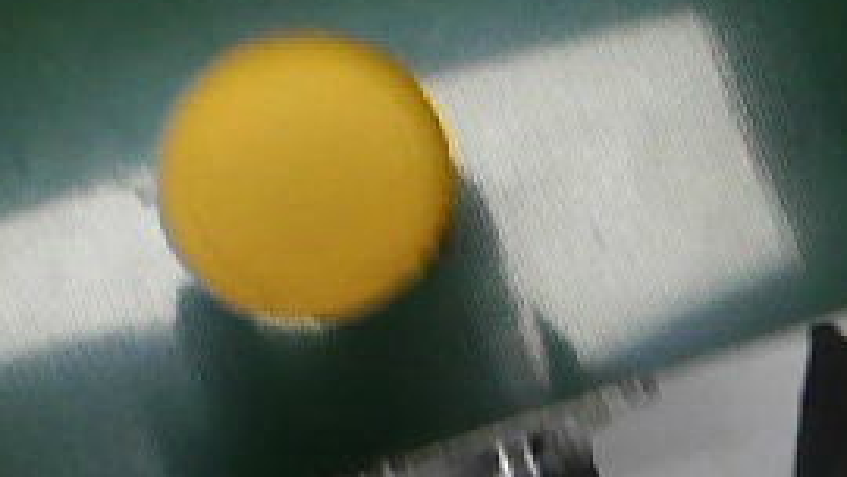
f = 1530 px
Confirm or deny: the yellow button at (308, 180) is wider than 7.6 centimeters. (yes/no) no
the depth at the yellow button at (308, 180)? 19.2 centimeters
